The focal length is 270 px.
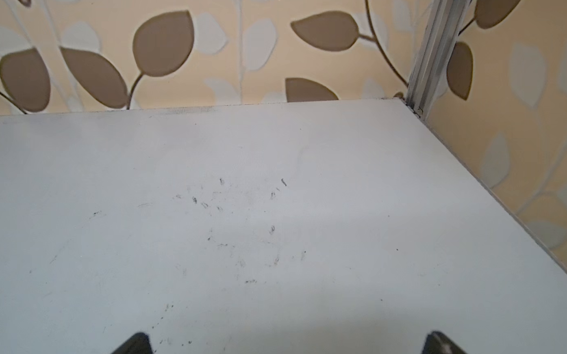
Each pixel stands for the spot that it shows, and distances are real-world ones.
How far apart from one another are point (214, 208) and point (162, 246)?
6.0 cm

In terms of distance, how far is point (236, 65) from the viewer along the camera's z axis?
459 millimetres

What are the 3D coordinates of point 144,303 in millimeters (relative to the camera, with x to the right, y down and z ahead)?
(-105, 90, 204)

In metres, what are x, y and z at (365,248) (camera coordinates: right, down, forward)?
(0.074, 0.061, 0.242)

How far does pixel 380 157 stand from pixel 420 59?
0.236 m

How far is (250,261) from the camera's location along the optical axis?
232 millimetres

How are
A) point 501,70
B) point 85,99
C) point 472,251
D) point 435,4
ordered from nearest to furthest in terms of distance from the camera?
1. point 472,251
2. point 501,70
3. point 435,4
4. point 85,99

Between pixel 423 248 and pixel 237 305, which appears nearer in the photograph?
pixel 237 305

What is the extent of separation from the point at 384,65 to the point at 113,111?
0.456 m

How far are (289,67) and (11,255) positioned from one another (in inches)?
16.23

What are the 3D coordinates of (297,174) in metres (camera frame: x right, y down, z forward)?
(0.018, -0.002, 0.323)

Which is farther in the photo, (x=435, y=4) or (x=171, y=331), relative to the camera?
(x=435, y=4)

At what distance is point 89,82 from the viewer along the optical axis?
0.450m

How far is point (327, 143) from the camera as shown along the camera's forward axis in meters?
0.373

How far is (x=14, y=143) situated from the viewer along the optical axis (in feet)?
1.229

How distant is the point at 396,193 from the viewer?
0.298 metres

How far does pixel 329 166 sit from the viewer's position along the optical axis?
335 mm

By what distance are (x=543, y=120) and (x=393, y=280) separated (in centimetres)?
26.4

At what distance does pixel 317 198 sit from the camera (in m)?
0.292

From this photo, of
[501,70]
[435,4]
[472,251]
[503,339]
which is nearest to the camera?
[503,339]

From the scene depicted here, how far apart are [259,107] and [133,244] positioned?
0.283 metres

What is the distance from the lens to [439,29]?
1.435ft

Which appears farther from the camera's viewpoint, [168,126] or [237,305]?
[168,126]
